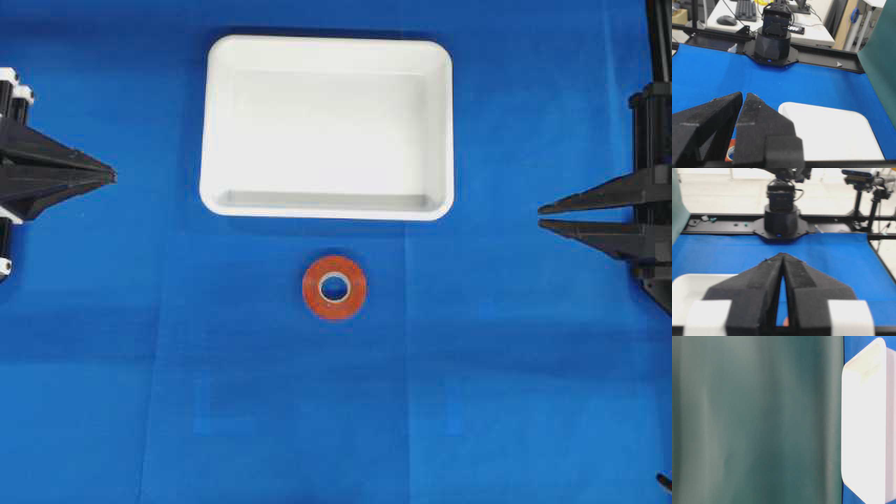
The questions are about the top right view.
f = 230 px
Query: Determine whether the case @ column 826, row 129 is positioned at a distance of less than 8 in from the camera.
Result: No
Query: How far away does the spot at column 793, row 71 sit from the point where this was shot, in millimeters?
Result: About 771 mm
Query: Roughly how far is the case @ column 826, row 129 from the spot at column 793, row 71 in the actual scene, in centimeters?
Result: About 29.5 cm
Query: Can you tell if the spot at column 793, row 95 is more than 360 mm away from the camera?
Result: Yes
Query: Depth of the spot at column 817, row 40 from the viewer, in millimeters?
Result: About 1204 mm
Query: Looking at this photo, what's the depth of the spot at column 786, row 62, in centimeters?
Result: About 77.8 cm
